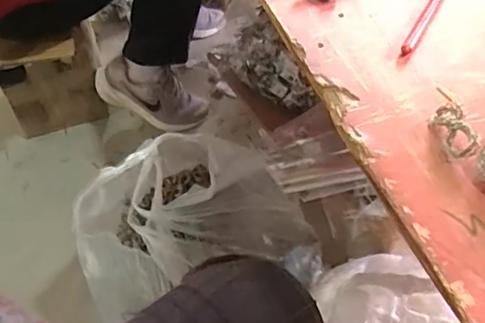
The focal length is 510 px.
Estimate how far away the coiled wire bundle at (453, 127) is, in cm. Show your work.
Edges: (440, 106), (467, 155)
Actual size ~ 3.8 cm
Size in pixels = sqrt((467 - 440)**2 + (155 - 106)**2) = 56 px
Depth = focal length * actual size / size in pixels = 510 * 3.8 / 56 = 34.6 cm
